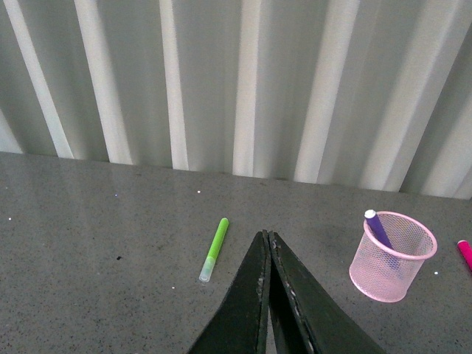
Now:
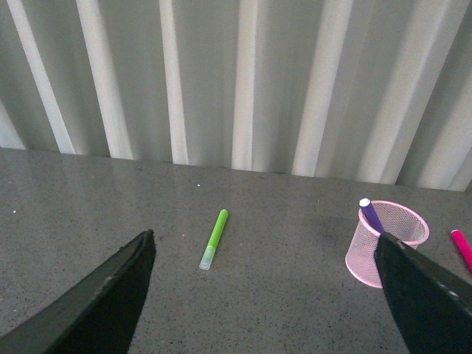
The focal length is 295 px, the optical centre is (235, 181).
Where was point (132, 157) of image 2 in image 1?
[131, 162]
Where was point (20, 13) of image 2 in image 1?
[17, 16]
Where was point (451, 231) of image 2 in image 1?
[458, 242]
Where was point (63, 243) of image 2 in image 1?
[59, 252]
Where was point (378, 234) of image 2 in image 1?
[384, 247]
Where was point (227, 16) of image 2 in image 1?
[229, 20]
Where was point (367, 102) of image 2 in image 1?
[372, 108]
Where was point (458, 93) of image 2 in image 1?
[465, 99]
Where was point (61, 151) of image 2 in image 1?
[59, 155]
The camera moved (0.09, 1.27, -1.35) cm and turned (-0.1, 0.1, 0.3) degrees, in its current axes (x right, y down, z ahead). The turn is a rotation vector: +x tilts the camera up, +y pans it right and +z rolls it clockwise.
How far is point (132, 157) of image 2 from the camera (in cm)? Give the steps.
In image 1: (131, 162)
Lens distortion: small
With the camera's turn undone = (131, 162) rotated by (0.1, -0.1, -0.3) degrees = (130, 162)
Parallax in y = 162 − 157 = 5 px, too small to triangulate
Depth ≈ 71.6 cm
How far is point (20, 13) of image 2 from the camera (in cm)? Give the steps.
In image 1: (17, 16)
Lens distortion: small
With the camera's turn undone = (17, 16) rotated by (0.1, -0.1, -0.3) degrees = (15, 16)
Parallax in x = 15 − 20 = -5 px, too small to triangulate
Depth ≈ 53.9 cm
